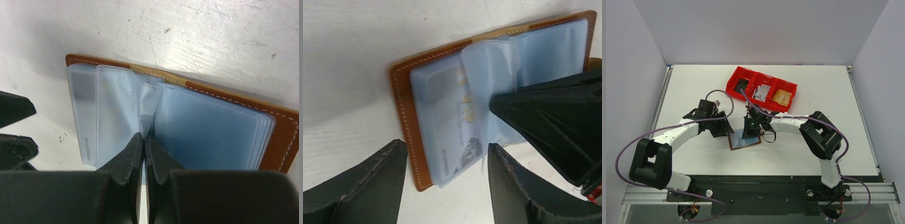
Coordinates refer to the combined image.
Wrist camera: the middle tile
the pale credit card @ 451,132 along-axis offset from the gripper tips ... 0.04 m
